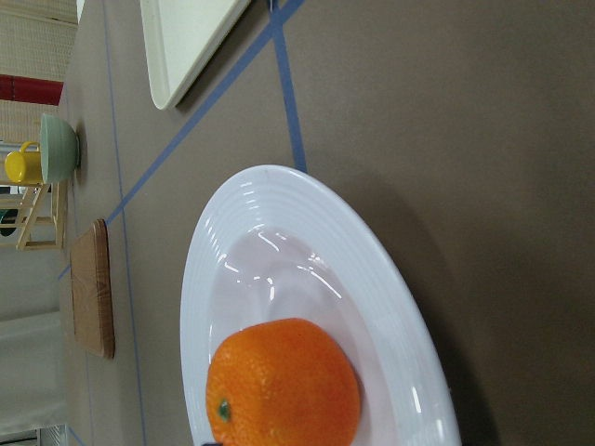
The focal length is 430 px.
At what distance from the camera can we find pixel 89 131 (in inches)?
29.08

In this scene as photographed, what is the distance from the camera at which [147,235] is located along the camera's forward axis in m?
0.486

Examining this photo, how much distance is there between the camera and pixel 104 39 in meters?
0.618

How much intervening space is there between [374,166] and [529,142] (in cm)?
6.9

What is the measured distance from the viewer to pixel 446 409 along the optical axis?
4.80 inches

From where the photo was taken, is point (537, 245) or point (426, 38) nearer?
point (537, 245)

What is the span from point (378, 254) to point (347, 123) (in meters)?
0.088

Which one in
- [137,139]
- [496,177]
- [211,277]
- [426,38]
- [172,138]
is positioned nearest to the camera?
[496,177]

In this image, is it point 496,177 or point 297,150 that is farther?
point 297,150

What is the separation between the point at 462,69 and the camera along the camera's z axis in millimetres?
155

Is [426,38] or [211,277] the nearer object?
[426,38]

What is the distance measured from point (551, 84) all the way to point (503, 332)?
0.081m

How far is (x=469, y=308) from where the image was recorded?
157 millimetres

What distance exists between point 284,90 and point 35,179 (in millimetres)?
875

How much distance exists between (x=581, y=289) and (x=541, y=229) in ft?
0.068

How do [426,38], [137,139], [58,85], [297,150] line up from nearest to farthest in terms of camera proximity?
[426,38]
[297,150]
[137,139]
[58,85]

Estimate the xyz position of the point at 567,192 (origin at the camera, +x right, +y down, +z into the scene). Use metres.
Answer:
(0.080, -0.009, 0.128)

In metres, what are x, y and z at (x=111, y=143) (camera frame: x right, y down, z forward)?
(-0.267, -0.111, 0.612)

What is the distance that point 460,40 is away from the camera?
15.5 centimetres

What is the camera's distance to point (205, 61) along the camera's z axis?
1.046ft

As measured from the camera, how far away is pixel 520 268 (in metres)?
0.141

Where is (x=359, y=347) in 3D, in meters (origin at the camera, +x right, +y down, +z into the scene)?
(0.027, 0.056, 0.191)

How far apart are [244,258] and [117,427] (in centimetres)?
56.2
